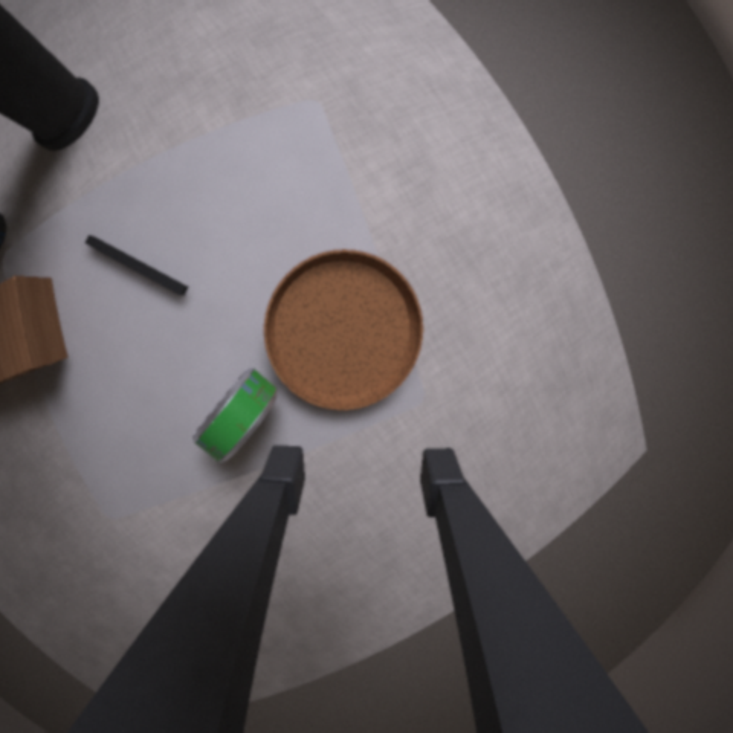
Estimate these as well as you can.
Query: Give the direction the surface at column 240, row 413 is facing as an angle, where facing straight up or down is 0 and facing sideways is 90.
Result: Approximately 25°
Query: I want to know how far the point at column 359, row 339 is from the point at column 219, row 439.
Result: Approximately 16.1 cm
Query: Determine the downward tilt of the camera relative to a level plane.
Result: Approximately 75°
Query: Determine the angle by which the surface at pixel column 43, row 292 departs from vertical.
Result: Approximately 0°
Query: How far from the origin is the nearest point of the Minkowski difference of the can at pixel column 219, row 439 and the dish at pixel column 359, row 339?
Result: Approximately 0.9 cm
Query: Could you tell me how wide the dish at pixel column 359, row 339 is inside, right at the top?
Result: Approximately 14.4 cm
